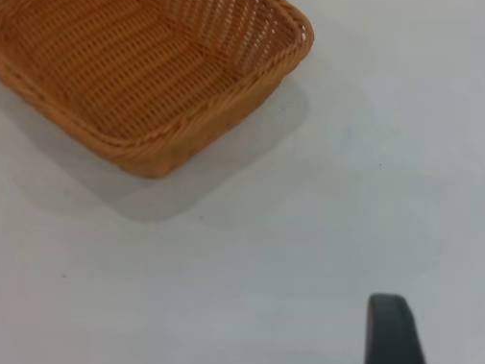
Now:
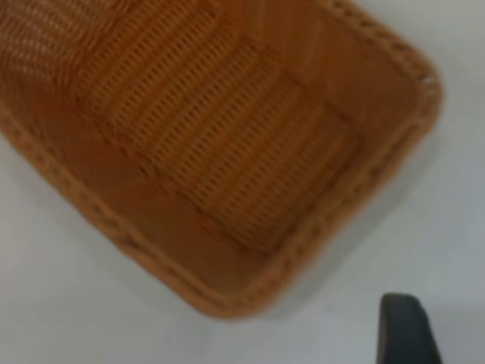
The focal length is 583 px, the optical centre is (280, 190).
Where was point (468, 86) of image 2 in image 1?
[333, 78]
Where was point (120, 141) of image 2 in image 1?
[39, 73]
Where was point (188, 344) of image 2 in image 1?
[71, 238]
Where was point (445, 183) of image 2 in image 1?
[310, 139]
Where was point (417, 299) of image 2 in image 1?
[280, 216]
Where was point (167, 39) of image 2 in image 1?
[96, 8]
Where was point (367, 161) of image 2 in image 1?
[252, 67]
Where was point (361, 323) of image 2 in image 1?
[232, 231]
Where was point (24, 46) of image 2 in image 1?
out of view
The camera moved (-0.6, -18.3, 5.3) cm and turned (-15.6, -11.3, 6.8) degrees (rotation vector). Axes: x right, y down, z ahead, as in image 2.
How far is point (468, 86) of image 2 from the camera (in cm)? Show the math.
Same point in image 1: (333, 78)
Lens distortion: small
Without the rotation = (333, 78) rotated by (15.6, 11.3, -6.8) degrees = (439, -123)
Parallax in y = -123 − 86 = -209 px
Pixels from centre = -123 − 190 = -313 px
Depth = (focal length × move down − pixels from centre × move ahead) ÷ parallax = (583 × (-18.3) − (-313) × 5.3) ÷ (-209) = (-10668.9 − (-1658.9)) ÷ (-209) = -9010 ÷ (-209) = 43.1 cm
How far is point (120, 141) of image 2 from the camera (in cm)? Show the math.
Same point in image 1: (39, 73)
Lens distortion: small
Without the rotation = (39, 73) rotated by (15.6, 11.3, -6.8) degrees = (129, -68)
Parallax in y = -68 − 141 = -209 px
Pixels from centre = -68 − 190 = -258 px
Depth = (focal length × move down − pixels from centre × move ahead) ÷ parallax = (583 × (-18.3) − (-258) × 5.3) ÷ (-209) = (-10668.9 − (-1367.4)) ÷ (-209) = -9301.5 ÷ (-209) = 44.5 cm
